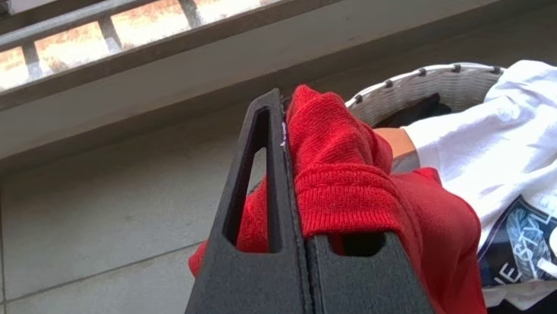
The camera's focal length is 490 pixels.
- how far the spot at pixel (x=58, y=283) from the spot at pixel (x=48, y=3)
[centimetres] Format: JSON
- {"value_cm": 51.0}
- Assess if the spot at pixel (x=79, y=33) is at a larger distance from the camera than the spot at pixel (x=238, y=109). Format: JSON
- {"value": false}
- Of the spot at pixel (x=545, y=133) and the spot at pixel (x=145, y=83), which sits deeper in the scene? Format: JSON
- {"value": "spot at pixel (x=145, y=83)"}
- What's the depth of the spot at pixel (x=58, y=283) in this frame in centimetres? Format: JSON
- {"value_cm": 90.0}
